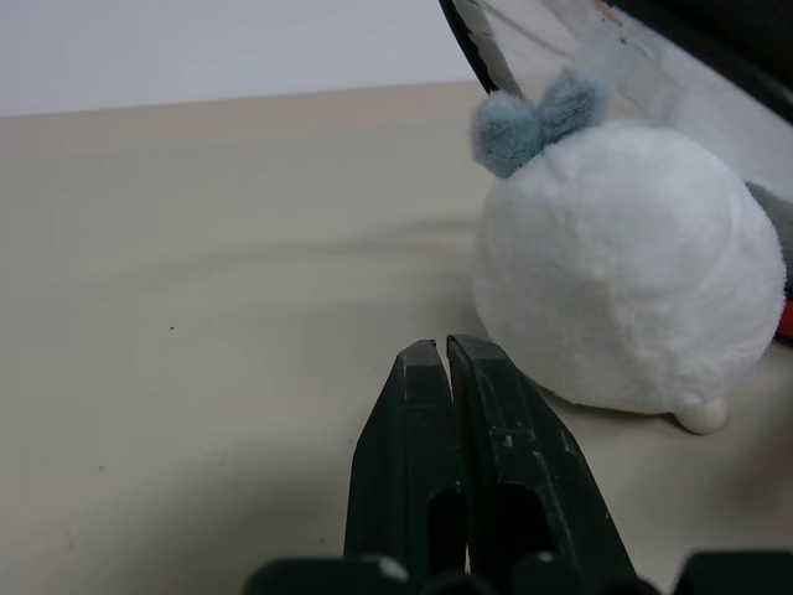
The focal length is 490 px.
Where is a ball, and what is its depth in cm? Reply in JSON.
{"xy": [627, 267], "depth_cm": 11.2}
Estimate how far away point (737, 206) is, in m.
0.113
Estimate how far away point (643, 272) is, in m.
0.111
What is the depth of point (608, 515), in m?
0.060
